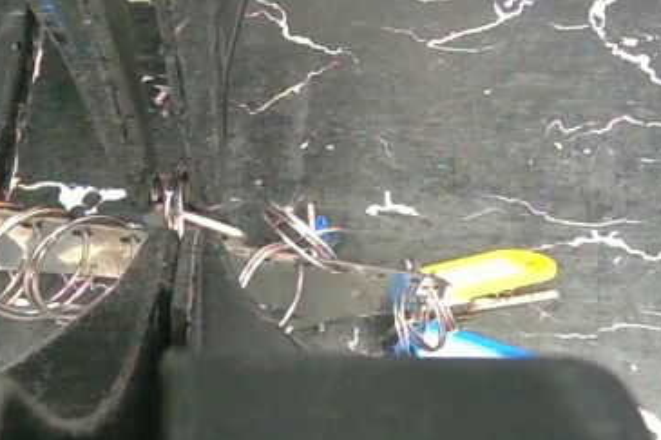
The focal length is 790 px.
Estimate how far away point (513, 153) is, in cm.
26.4
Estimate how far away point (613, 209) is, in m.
0.254
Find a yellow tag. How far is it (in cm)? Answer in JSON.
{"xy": [500, 270], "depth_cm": 24.5}
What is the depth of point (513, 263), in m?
0.245
